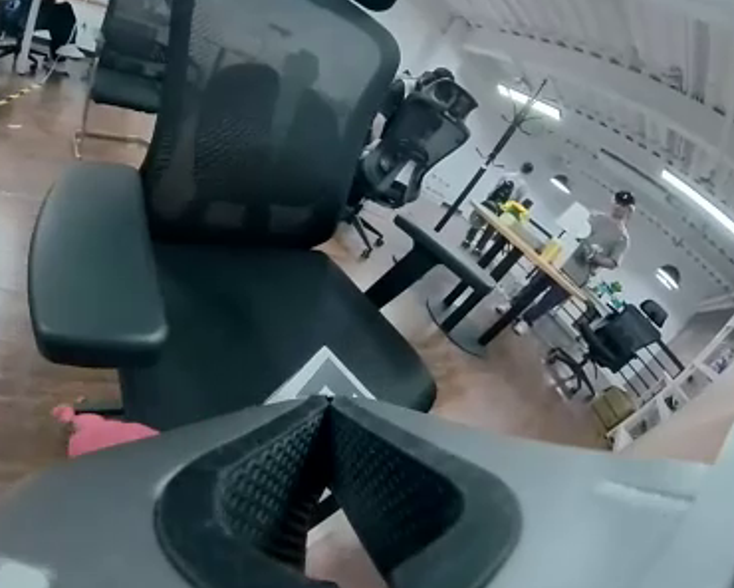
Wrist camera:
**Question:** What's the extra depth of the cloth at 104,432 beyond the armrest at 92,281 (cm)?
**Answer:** 4.2 cm

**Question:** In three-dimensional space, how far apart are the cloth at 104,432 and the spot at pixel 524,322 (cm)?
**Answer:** 331.3 cm

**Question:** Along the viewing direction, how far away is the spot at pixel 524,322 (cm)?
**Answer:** 294.8 cm

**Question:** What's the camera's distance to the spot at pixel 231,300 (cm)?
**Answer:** 43.0 cm

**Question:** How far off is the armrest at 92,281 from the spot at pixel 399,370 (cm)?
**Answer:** 46.5 cm

